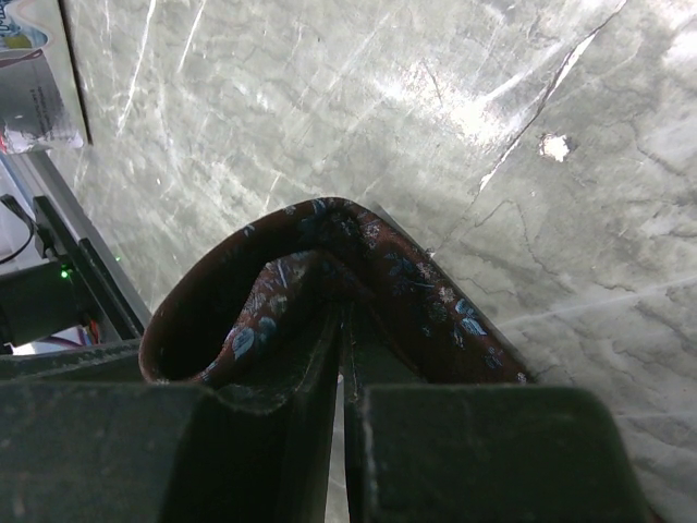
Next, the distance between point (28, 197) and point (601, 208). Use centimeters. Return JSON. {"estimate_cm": 53.7}
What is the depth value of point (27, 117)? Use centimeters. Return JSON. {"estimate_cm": 25.9}
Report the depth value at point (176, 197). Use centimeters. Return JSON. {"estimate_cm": 22.5}
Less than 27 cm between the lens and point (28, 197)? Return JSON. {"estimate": false}
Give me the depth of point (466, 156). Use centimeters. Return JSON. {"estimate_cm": 10.9}
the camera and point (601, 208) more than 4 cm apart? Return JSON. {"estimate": true}
